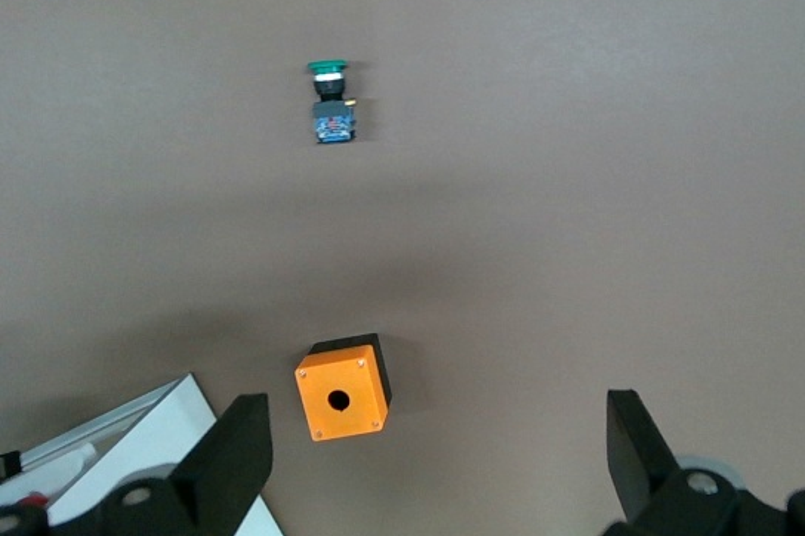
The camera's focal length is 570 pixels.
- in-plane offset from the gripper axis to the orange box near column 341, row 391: Left 120 millimeters / down 182 millimeters
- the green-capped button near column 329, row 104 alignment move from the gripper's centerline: Left 127 millimeters / up 100 millimeters
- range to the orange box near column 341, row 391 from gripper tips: 443 millimeters
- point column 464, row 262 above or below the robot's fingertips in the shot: Above
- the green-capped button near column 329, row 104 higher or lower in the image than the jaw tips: Higher
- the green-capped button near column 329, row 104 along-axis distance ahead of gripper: 400 millimeters
